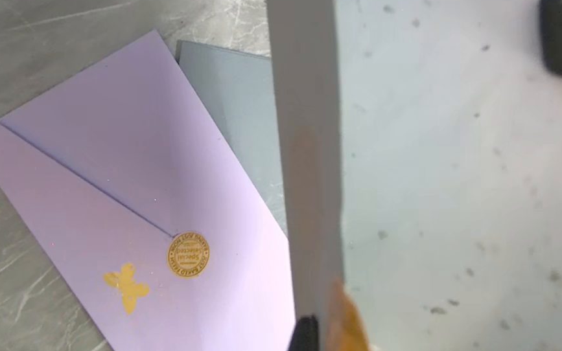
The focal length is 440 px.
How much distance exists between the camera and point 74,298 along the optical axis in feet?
0.885

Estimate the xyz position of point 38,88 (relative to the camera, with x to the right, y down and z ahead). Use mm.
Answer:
(-132, -47, 250)

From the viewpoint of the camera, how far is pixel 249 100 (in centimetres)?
28.5

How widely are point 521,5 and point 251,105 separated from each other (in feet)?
0.703

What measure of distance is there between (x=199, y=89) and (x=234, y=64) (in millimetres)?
28

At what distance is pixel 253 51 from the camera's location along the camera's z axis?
28.3cm

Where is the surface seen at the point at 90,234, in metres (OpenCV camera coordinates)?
(-0.104, 0.028, 0.264)

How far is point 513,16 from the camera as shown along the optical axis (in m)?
0.086

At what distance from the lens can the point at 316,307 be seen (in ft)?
0.327

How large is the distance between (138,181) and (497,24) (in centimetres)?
22.3

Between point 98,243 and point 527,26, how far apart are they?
24.5 cm

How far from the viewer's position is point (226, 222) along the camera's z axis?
0.929ft

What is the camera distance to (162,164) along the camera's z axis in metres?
0.268

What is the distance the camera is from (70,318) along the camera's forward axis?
271mm

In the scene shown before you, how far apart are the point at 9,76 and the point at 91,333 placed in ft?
0.462

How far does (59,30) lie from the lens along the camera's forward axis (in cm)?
24.9

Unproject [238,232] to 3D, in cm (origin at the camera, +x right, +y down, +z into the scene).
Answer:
(-2.5, 3.0, 28.6)
